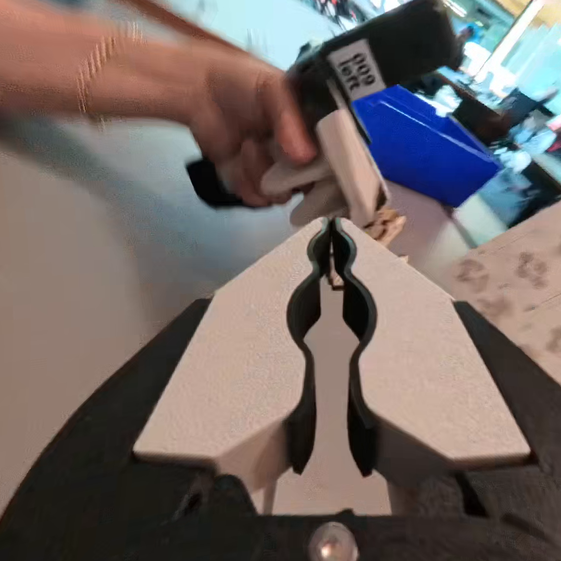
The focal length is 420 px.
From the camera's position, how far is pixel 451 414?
0.223 ft

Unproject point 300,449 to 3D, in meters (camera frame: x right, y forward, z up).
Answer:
(0.005, 0.079, -0.030)

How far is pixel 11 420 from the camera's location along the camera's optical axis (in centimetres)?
19.3

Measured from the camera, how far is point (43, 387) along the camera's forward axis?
8.16 inches

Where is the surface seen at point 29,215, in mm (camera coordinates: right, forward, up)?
(-147, 273, 41)

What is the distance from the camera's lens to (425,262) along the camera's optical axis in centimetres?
48.7

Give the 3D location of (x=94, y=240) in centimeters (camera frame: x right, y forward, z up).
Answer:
(-11.4, 28.2, 2.7)

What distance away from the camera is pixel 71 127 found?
1.166 ft

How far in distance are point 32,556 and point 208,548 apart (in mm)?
23

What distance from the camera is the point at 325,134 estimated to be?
0.662ft

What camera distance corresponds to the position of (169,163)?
384mm

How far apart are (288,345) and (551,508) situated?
0.161 feet

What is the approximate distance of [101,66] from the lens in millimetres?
271

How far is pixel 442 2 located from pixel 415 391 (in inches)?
10.27

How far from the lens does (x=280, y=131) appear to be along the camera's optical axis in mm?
222
